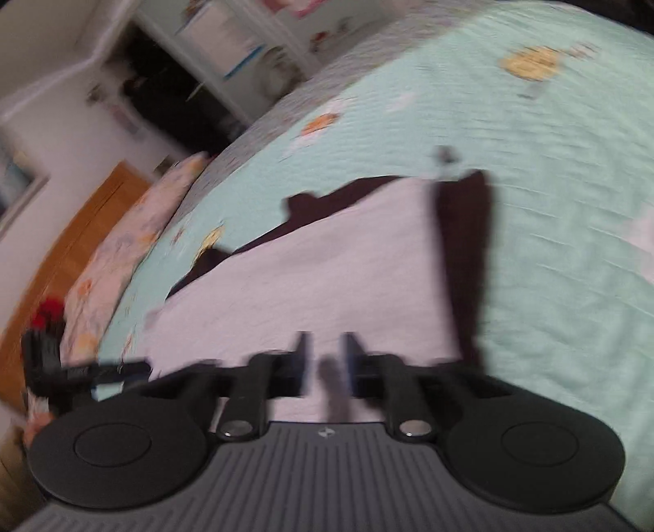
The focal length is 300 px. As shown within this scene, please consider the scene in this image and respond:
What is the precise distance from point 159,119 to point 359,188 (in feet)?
9.134

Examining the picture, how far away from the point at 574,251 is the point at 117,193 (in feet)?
7.430

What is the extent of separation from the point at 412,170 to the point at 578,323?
0.185m

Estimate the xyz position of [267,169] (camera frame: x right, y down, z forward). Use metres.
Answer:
(-0.119, -0.194, 0.579)

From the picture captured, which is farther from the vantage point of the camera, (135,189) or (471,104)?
(135,189)

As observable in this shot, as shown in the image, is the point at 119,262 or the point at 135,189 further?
the point at 135,189

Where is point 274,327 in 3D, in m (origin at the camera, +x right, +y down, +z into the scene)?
(-0.035, 0.040, 0.195)

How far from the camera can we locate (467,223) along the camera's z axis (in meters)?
0.146

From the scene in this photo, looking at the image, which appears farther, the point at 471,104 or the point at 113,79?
the point at 113,79

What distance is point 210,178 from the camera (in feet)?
3.850

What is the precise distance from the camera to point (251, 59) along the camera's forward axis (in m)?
1.880

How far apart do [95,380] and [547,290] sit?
389 millimetres

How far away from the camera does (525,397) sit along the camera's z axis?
58mm

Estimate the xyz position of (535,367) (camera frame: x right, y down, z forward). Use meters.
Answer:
(0.084, 0.041, 0.098)

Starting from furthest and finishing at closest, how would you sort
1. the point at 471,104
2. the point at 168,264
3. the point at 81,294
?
the point at 81,294 → the point at 168,264 → the point at 471,104

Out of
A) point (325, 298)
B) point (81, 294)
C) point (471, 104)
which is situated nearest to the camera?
point (325, 298)

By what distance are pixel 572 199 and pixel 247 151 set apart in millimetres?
983

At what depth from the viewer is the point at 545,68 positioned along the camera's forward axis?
0.188m

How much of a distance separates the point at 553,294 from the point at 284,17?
7.707 ft

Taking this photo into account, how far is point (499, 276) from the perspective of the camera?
13.3 cm

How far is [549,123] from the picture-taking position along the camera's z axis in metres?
0.158

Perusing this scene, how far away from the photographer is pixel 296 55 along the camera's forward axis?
1842mm

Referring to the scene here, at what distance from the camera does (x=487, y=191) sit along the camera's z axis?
155mm
